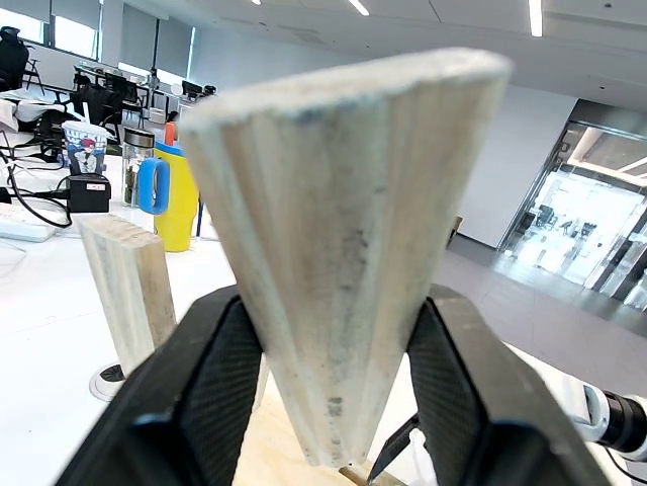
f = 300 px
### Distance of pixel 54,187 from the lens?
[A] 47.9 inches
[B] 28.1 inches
[B] 28.1 inches

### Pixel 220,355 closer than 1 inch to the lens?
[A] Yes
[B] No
[B] No

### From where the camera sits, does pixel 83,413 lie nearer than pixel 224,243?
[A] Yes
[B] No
[B] No

